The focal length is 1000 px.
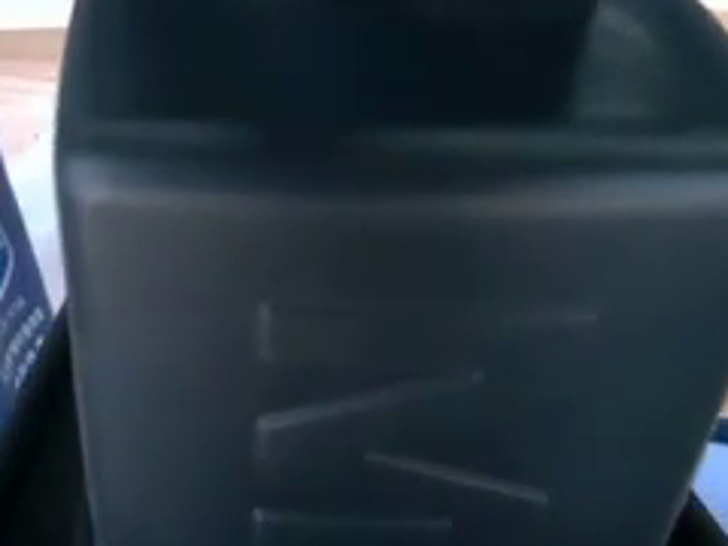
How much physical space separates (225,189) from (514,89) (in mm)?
16

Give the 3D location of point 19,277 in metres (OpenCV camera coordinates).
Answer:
(-0.111, 0.001, 0.310)

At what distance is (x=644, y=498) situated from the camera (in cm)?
6.3

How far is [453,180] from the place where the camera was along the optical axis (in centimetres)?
4.9

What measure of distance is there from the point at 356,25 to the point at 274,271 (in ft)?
0.049

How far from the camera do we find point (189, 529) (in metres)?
0.061

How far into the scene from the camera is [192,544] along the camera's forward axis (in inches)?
2.41

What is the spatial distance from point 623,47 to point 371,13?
0.54 inches

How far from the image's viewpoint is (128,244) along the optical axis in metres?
0.049

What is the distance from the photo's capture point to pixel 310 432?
0.057 metres

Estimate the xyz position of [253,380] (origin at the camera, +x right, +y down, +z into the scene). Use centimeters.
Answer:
(-0.6, 0.6, 5.5)

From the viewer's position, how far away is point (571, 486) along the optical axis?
6.1 centimetres

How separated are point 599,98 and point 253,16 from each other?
0.019 m

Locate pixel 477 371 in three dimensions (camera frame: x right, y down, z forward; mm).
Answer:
(6, 5, 55)

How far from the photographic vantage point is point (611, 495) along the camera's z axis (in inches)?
2.45

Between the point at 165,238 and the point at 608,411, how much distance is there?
1.06 inches

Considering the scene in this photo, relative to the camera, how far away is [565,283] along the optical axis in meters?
0.053
